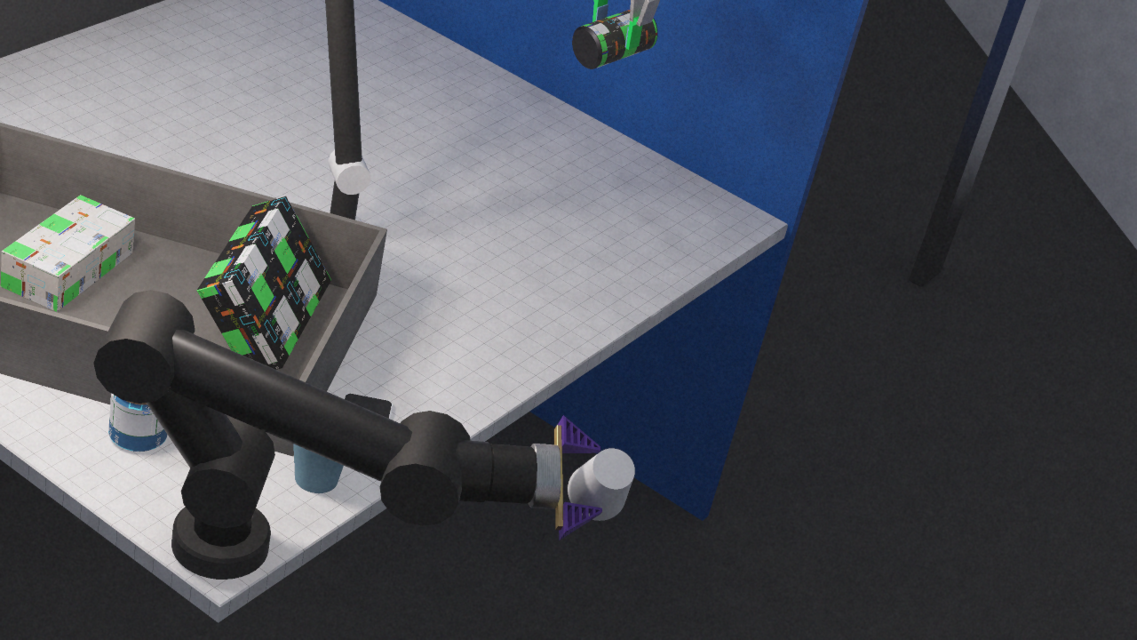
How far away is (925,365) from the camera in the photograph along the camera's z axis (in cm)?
423.2

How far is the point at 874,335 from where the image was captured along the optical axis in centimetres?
428.9

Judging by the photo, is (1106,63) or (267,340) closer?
(267,340)

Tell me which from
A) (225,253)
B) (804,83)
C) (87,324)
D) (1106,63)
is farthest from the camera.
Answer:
(1106,63)

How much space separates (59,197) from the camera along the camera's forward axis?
2908mm

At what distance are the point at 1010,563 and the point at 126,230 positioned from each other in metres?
1.85

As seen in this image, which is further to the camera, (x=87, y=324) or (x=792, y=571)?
(x=792, y=571)

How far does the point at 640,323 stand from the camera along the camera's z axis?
297.7 cm

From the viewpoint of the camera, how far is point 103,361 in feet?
7.23

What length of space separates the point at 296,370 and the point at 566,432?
55.8cm

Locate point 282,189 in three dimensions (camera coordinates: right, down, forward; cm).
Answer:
(-45.2, -20.6, 308.3)

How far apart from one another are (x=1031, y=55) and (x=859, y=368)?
60.81 inches

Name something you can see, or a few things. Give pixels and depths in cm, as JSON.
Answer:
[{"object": "cup", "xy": [603, 483], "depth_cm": 224.5}]

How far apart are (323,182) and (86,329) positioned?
26.78 inches

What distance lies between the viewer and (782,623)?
3.49 m

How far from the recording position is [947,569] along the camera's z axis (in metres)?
3.70

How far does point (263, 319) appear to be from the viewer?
8.691ft

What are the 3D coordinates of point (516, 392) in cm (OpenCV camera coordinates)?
(-7.4, 10.3, 277.9)
